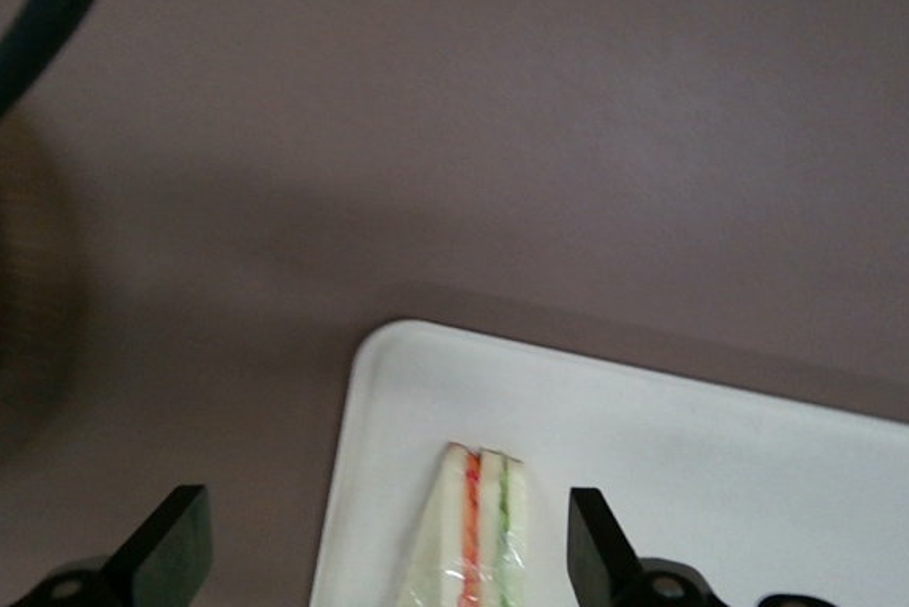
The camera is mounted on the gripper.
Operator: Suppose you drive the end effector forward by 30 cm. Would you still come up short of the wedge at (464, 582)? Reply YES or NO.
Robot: NO
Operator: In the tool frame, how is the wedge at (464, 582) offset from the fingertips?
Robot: right by 2.6 cm, down by 12.1 cm, forward by 13.9 cm
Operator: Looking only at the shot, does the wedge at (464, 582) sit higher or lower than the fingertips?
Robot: lower
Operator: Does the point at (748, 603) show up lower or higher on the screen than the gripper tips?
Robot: lower
